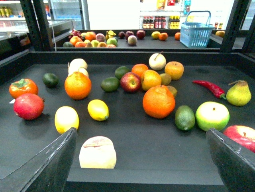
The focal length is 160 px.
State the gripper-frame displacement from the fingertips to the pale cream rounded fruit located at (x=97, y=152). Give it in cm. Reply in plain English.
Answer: 7.0 cm left, 19.6 cm down and 15.6 cm forward from the fingertips.
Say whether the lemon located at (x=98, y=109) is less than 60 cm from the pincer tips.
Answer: yes
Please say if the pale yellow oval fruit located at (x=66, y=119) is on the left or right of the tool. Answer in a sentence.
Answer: I'm going with left.
